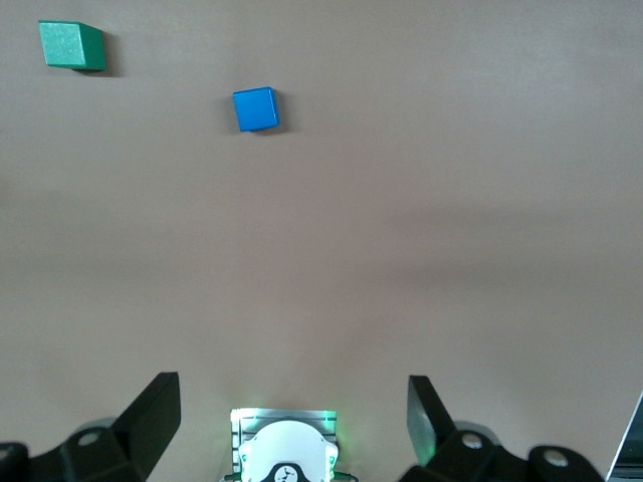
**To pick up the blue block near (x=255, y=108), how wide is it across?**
The blue block near (x=255, y=108): about 5.4 centimetres.

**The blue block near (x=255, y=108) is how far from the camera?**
Looks like 49.8 centimetres.

